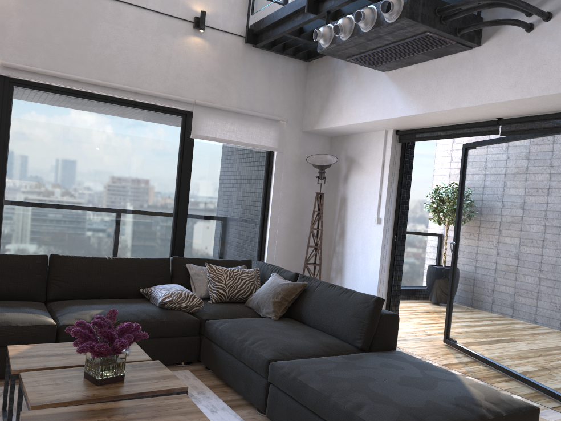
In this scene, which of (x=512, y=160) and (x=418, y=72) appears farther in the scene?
(x=512, y=160)

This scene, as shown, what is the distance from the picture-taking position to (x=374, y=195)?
16.3 ft

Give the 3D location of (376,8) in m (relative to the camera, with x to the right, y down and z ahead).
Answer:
(0.65, -1.37, 3.45)

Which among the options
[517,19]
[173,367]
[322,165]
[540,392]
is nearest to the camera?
[517,19]

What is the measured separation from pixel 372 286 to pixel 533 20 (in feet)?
8.78

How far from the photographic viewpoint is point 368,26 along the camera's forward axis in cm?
348

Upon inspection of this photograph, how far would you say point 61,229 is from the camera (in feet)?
14.4

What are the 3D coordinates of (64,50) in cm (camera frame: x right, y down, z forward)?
(-180, -133, 425)

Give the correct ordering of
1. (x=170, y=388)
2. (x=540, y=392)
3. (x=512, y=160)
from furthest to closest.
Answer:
(x=512, y=160), (x=540, y=392), (x=170, y=388)

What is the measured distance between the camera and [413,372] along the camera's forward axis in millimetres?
2752

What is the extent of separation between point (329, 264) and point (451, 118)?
214 centimetres

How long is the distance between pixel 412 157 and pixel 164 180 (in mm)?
2424

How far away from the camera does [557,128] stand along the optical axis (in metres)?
3.52

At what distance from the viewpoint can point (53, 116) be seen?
4304 mm

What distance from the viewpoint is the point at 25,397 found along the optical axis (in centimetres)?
208

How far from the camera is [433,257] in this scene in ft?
27.0

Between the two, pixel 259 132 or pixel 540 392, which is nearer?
pixel 540 392

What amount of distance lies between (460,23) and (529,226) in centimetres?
179

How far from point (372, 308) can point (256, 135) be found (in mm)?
2536

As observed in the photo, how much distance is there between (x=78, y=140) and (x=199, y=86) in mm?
1222

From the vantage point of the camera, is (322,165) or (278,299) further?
(322,165)

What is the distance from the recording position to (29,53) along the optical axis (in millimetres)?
4116

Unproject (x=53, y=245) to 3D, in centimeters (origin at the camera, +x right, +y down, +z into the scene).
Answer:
(-195, 30, 435)
